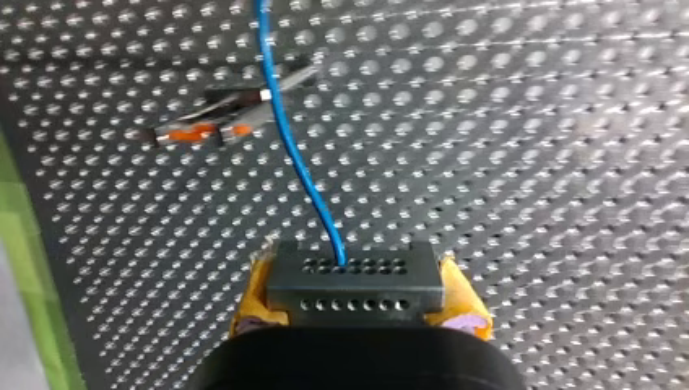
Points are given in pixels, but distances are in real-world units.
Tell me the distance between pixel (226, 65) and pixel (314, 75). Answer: About 6.1 centimetres.
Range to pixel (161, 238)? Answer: About 39.4 centimetres.
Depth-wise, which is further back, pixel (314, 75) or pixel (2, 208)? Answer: Pixel (2, 208).
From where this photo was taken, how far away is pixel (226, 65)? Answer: About 32.7 centimetres.
